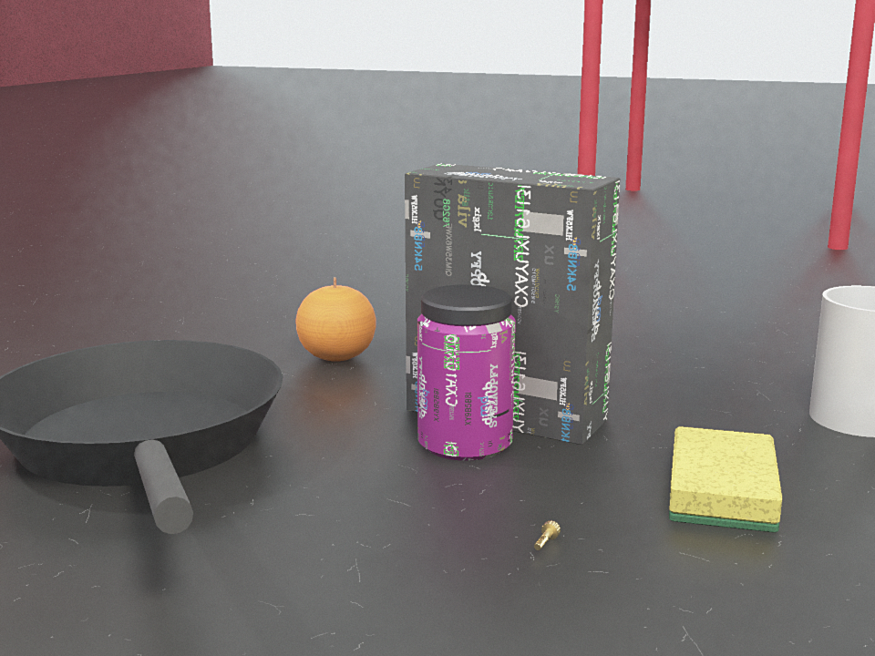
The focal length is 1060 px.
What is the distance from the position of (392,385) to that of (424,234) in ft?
0.584

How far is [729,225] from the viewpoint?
1704 mm

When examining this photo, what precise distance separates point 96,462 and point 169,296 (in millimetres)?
547

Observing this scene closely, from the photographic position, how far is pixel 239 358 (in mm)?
956

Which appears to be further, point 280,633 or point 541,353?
point 541,353

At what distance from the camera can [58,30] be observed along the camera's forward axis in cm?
460.9

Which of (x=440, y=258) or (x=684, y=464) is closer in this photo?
(x=684, y=464)

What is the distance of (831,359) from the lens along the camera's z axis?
886mm

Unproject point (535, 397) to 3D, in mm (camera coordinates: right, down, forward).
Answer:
(81, 57, 873)

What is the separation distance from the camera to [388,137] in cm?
278.4

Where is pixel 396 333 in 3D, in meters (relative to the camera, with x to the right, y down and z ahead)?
(-0.044, 0.005, 1.154)

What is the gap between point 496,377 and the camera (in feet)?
2.677

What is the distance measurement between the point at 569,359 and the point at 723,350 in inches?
12.37

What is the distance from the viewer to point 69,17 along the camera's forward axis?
466.3 cm

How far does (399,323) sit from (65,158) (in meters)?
1.499

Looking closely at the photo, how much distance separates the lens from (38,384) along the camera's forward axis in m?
0.916

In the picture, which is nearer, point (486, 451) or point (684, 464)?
point (684, 464)
